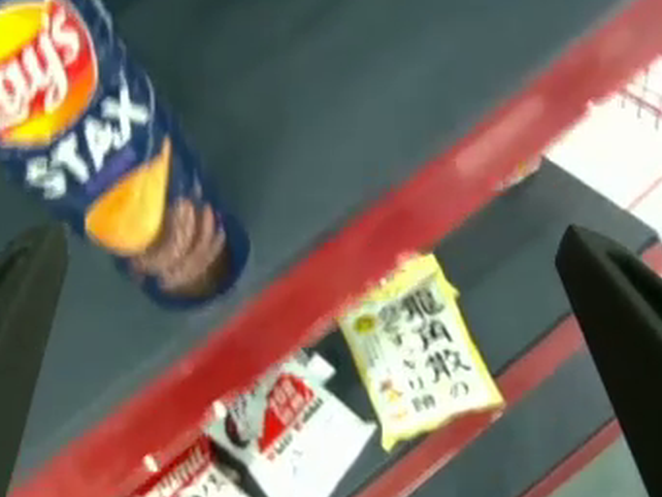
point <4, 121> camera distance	20.4cm.
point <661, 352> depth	9.9cm.
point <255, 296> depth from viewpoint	32.6cm.
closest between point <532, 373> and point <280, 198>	Point <280, 198>.
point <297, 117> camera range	38.4cm.
